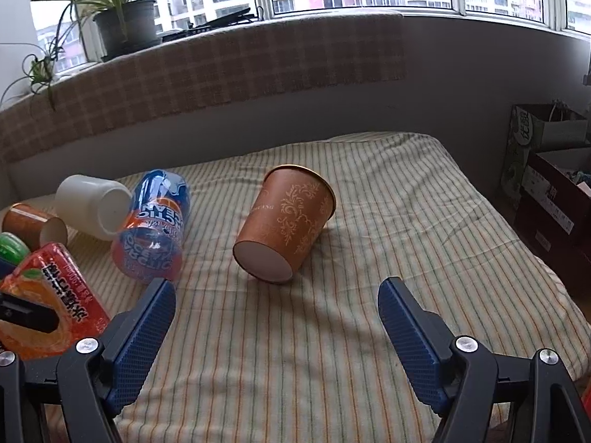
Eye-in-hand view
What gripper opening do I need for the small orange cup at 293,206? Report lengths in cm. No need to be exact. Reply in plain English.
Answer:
The physical width of the small orange cup at 293,206 comes out to 6 centimeters.
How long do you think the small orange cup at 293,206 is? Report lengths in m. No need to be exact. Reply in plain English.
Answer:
The physical length of the small orange cup at 293,206 comes to roughly 0.10 meters.
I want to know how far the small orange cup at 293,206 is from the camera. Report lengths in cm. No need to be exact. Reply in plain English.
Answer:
Seen from the camera, the small orange cup at 293,206 lies at a depth of 24 centimeters.
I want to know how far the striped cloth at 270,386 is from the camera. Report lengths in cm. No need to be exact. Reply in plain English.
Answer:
The range from the camera to the striped cloth at 270,386 is 17 centimeters.
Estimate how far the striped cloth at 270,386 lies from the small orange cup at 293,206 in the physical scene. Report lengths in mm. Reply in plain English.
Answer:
The distance separating the small orange cup at 293,206 and the striped cloth at 270,386 is roughly 132 millimeters.
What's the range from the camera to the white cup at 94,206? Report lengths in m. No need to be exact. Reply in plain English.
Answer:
The range from the camera to the white cup at 94,206 is 0.30 meters.
